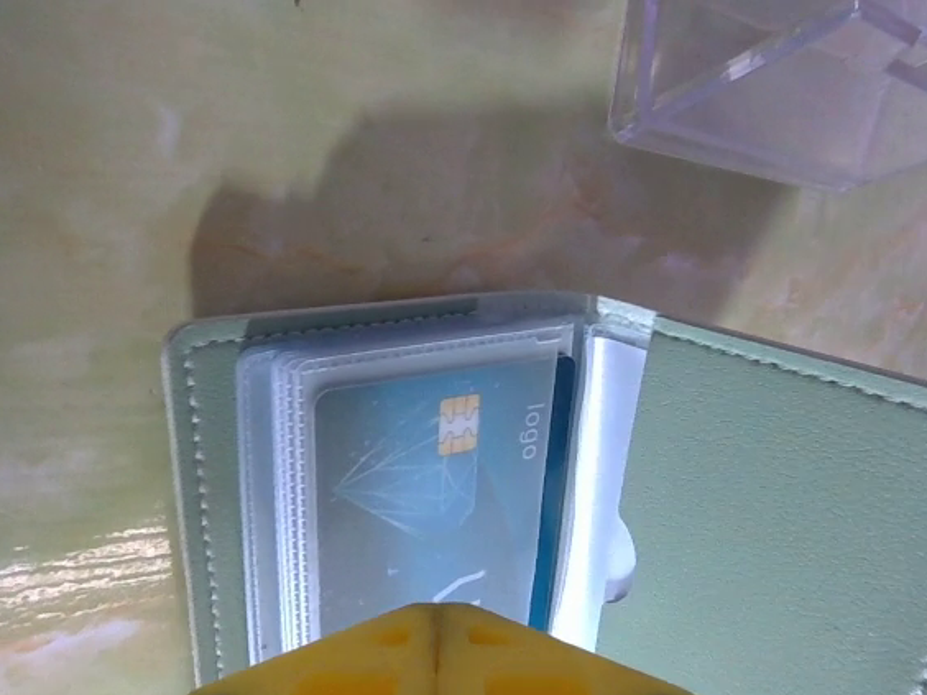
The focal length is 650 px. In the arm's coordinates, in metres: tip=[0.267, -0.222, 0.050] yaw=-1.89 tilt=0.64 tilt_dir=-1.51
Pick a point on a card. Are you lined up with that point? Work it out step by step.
Card: at (416, 483)
Where the gripper would land if lowered vertically: (374, 540)
Gap right in the image ≈ 0.008 m
Gap up in the image ≈ 0.009 m
Image right, in the arm's axes = (cos(yaw), sin(yaw)) = (cos(-1.89), sin(-1.89)) = (-0.314, -0.949)
Image up, in the arm's axes = (-sin(yaw), cos(yaw)) = (0.949, -0.314)
Move = gap right * image right + gap up * image up = 0.008 * (-0.314, -0.949) + 0.009 * (0.949, -0.314) = (0.006, -0.010) m
New position = tip + move = (0.267, -0.222) + (0.006, -0.010) = (0.273, -0.232) m
Distance to move = sqrt(0.006^2 + (-0.010)^2) = 0.012 m
Lined up (within 0.02 m)? 0.012 < 0.02, so yes
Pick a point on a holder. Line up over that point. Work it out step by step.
Holder: at (776, 495)
Where the gripper would land if lowered vertically: (374, 540)
Gap right in the image ≈ 0.046 m
Gap up in the image ≈ 0.013 m
Image right, in the arm's axes = (cos(yaw), sin(yaw)) = (cos(-1.89), sin(-1.89)) = (-0.314, -0.949)
Image up, in the arm's axes = (-sin(yaw), cos(yaw)) = (0.949, -0.314)
Move = gap right * image right + gap up * image up = 0.046 * (-0.314, -0.949) + 0.013 * (0.949, -0.314) = (-0.002, -0.048) m
New position = tip + move = (0.267, -0.222) + (-0.002, -0.048) = (0.265, -0.270) m
Distance to move = sqrt((-0.002)^2 + (-0.048)^2) = 0.048 m
Lined up to begin with (within 0.02 m)? 0.048 >= 0.02, so no
